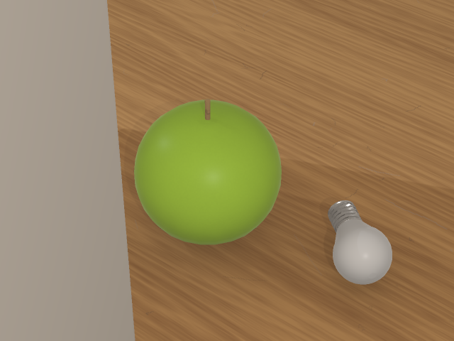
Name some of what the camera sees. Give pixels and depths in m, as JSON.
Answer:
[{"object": "bulb", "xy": [358, 246], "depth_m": 0.425}]

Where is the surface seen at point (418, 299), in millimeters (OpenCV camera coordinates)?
(87, 58, 434)

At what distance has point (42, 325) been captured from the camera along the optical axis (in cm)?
27.4

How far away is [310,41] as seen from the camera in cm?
59.5

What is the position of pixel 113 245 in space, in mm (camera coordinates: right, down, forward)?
(-39, 25, 324)

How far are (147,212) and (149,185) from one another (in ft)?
0.063

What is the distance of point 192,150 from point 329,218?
82 millimetres

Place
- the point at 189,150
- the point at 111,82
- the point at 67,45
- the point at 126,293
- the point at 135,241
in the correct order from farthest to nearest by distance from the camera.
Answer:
the point at 135,241, the point at 189,150, the point at 126,293, the point at 111,82, the point at 67,45

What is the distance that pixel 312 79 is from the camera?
56.4cm

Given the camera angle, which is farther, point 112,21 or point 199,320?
point 112,21

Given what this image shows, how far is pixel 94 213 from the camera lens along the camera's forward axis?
0.983 feet

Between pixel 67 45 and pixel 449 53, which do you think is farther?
pixel 449 53

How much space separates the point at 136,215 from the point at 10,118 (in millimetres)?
249

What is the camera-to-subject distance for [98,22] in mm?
272

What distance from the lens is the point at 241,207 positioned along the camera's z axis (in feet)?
1.392

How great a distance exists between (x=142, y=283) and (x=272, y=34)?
0.727 ft

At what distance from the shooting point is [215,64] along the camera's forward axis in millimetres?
575

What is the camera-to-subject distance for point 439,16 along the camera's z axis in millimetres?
618
